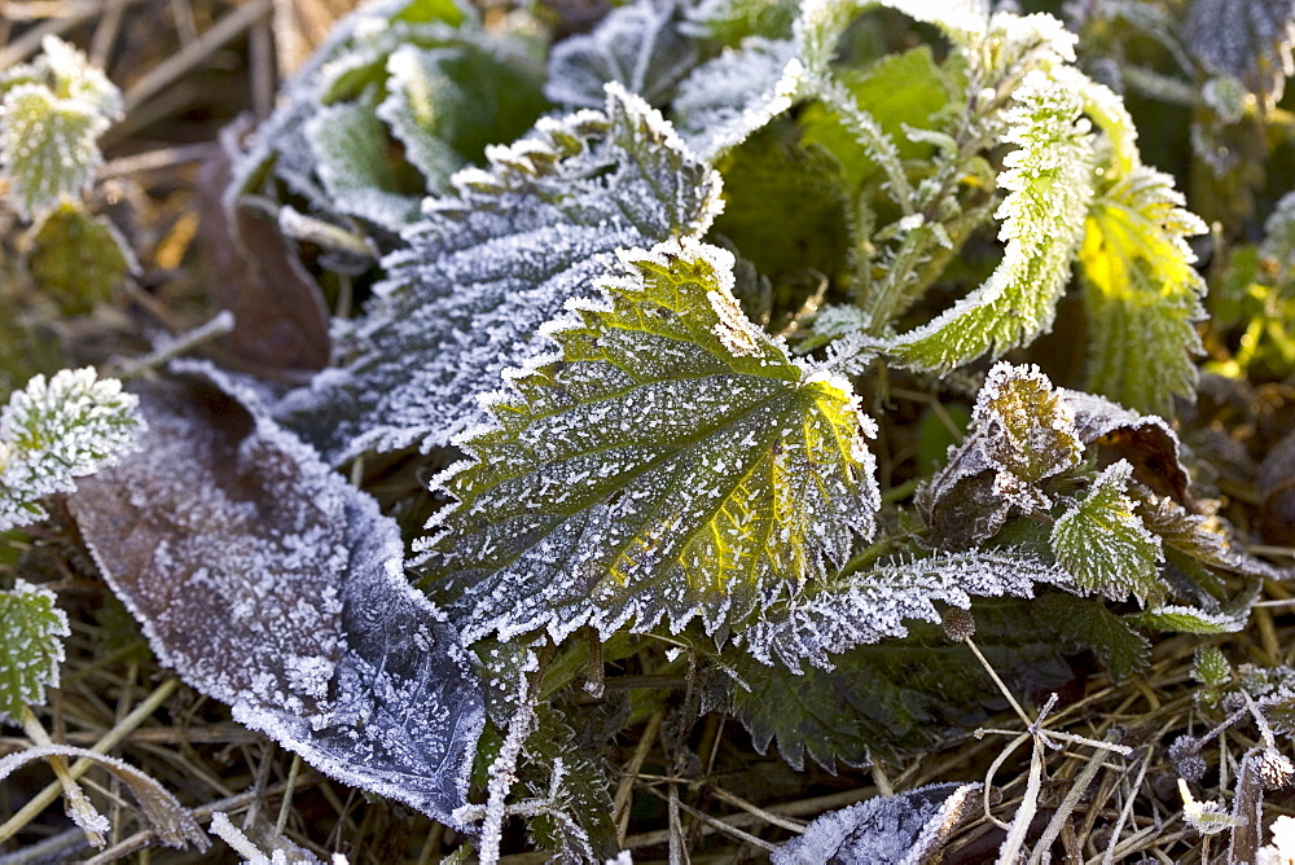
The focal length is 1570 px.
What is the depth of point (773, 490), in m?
0.19
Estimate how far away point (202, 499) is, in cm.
22.9
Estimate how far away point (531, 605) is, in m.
0.19
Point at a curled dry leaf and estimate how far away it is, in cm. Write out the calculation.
Position in the image: (282, 597)
Edge pixels: (143, 387), (465, 791)
Apparent span = √((465 − 143)² + (791 − 387)²) = 517 px
Physical span ≈ 7.0 cm
Depth = focal length × physical span / apparent span = 1570 × 7.0 / 517 = 21.3 cm
